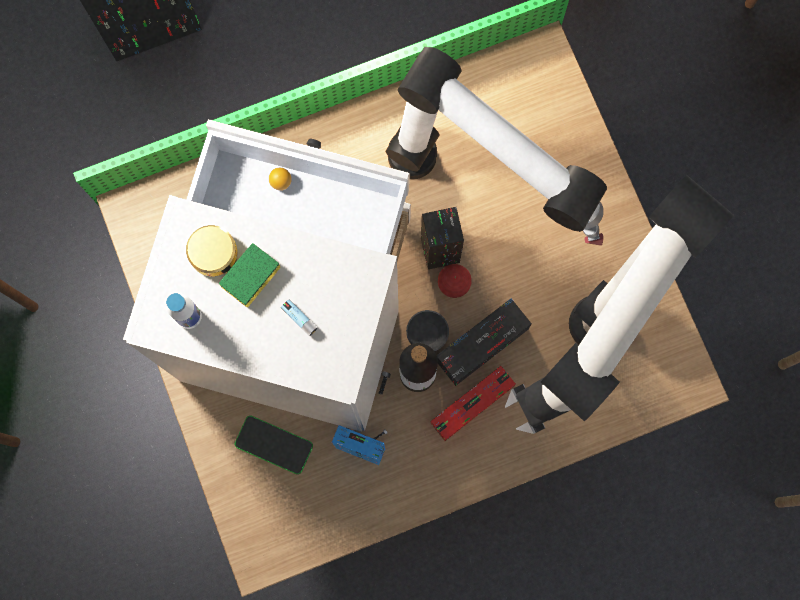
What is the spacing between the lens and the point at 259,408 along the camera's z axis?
8.865 feet

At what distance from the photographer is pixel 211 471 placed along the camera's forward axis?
2.68 meters

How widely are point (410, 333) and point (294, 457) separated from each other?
356 millimetres

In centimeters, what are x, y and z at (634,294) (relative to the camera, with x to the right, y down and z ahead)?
(37.8, -0.9, 206.6)

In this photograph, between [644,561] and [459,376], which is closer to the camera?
[459,376]

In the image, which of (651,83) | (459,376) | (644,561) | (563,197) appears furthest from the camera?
(651,83)

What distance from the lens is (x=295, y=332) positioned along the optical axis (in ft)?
7.20

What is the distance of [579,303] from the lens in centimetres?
270.6

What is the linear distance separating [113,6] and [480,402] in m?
1.56

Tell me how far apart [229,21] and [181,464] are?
1.30m

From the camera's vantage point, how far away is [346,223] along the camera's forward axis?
236.1cm

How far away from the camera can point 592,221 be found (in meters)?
2.37

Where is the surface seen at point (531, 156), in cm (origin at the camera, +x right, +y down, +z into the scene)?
(23.3, -25.5, 227.3)

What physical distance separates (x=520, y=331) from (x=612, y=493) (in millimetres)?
1014

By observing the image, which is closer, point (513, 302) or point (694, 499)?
point (513, 302)

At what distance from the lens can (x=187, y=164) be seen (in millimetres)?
2803

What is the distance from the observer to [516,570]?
11.349 feet

